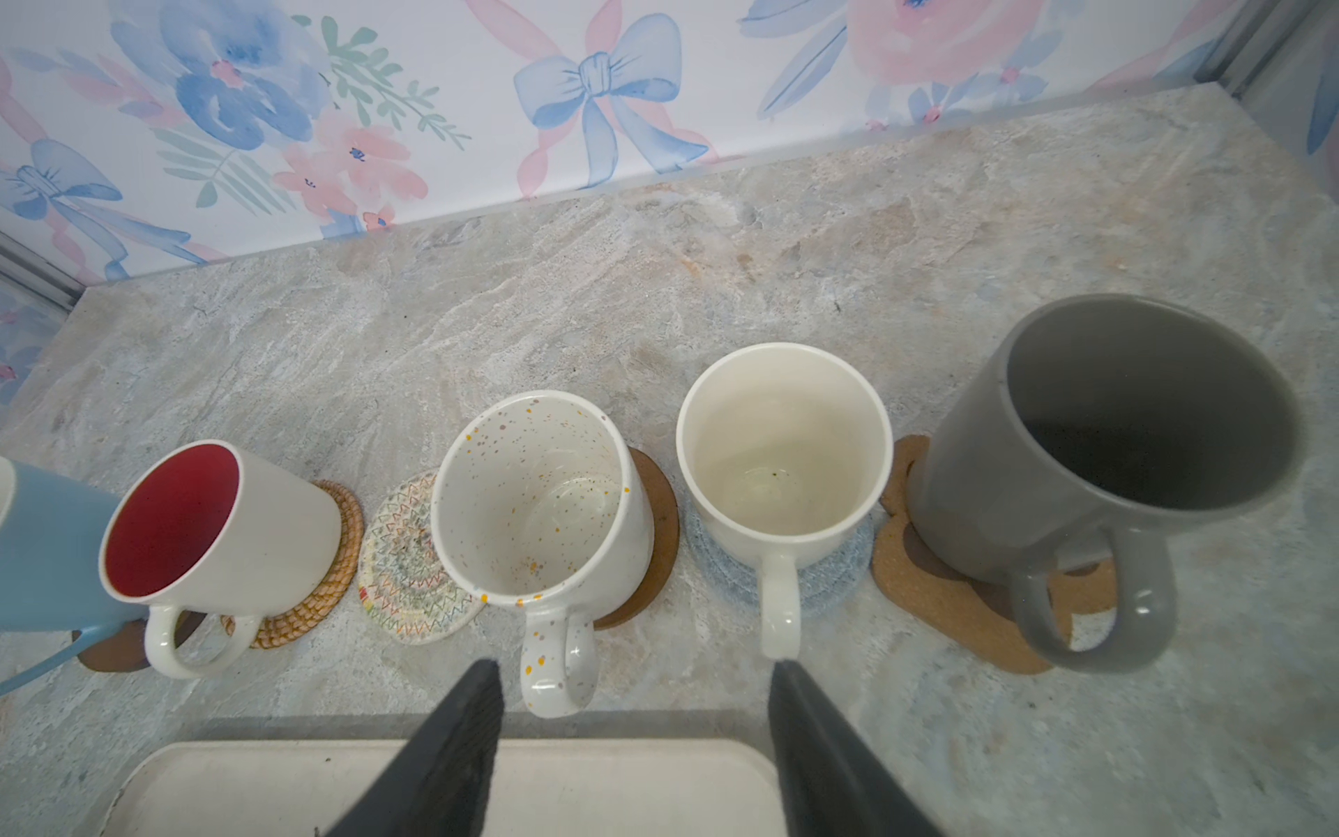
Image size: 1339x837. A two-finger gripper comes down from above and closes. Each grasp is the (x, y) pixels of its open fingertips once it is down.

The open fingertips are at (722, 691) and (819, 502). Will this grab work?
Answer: No

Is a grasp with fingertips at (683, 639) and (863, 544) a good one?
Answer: No

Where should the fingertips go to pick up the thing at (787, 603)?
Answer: [[673, 478], [885, 509]]

